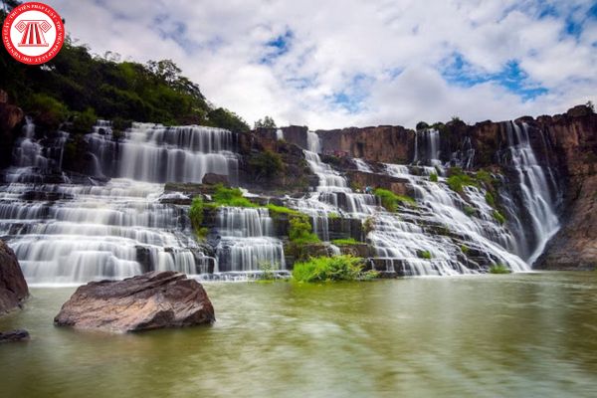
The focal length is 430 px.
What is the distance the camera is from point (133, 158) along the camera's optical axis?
92.3 ft

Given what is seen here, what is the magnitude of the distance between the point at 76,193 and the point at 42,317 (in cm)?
1420

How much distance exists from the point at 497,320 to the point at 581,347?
197cm

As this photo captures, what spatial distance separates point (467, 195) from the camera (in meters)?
32.9

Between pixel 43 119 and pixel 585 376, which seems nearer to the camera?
pixel 585 376

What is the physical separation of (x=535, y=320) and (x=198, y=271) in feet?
37.1

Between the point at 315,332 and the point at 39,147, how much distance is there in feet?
82.9

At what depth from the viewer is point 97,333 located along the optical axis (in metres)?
5.71

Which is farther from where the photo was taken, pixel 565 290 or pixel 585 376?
pixel 565 290

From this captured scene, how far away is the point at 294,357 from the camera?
4820 mm

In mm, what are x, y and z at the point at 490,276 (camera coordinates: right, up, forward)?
(8814, -3548, 19625)

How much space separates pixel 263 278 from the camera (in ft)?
51.5

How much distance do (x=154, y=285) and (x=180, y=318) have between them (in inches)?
28.6

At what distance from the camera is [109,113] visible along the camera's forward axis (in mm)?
34906

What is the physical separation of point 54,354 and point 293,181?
2641 centimetres

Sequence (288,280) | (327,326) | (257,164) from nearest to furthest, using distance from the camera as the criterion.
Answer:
(327,326) < (288,280) < (257,164)

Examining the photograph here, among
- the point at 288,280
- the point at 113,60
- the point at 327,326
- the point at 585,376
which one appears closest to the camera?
the point at 585,376

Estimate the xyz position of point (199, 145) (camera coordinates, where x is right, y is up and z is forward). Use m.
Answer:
(-7.01, 3.77, 30.20)

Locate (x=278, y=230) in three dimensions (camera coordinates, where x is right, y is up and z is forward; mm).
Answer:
(-903, -1387, 18875)

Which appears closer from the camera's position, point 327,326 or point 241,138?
point 327,326

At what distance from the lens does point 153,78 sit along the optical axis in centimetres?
4484

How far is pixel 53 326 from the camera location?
621 centimetres

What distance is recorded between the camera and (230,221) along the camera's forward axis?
18.5m
